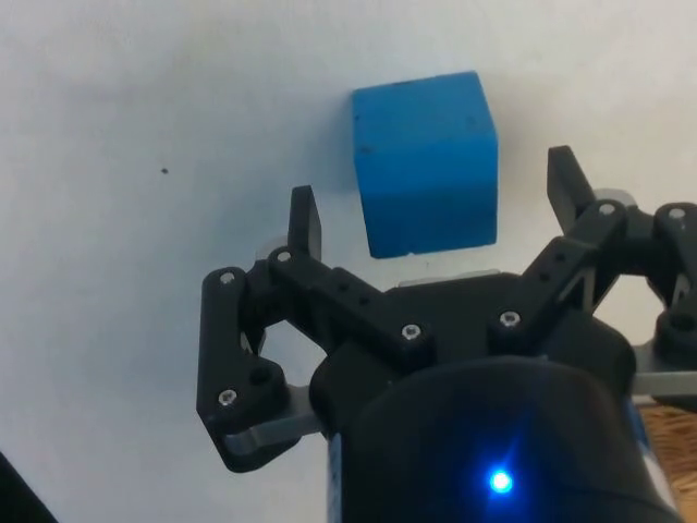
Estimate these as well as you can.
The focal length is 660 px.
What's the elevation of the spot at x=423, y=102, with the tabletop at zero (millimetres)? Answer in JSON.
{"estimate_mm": 19}

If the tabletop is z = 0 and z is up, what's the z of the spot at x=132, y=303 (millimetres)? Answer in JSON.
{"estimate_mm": 0}

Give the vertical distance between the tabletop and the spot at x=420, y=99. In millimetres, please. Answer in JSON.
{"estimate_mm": 16}

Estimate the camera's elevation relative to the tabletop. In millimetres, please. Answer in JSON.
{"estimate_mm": 249}

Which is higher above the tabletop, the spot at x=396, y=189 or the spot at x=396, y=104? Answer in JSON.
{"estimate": "spot at x=396, y=189"}

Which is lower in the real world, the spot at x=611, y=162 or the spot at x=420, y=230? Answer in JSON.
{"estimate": "spot at x=611, y=162"}

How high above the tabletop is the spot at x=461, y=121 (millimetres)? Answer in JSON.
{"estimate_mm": 37}

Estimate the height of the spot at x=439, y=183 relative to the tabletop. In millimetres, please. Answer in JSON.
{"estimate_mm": 50}

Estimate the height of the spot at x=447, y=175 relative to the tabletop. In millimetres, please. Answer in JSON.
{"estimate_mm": 49}

